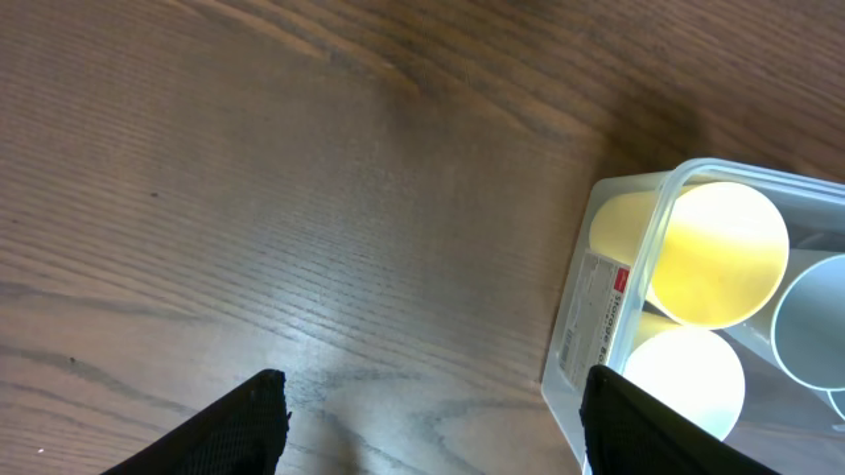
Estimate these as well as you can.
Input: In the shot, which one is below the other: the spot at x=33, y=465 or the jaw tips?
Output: the spot at x=33, y=465
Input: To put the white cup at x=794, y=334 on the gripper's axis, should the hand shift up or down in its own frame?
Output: down
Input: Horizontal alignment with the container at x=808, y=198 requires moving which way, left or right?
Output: right
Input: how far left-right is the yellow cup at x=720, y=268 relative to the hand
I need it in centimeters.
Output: 16.4 centimeters right
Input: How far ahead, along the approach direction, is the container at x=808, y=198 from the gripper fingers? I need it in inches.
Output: about 4.9 inches
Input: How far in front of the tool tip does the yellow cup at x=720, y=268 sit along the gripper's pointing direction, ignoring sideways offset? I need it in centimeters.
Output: about 13.5 centimeters
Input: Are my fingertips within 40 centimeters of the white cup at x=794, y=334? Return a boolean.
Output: true
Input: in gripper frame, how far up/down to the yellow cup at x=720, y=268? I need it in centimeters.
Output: 4.7 centimeters down
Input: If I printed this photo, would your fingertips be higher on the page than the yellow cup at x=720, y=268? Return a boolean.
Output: false
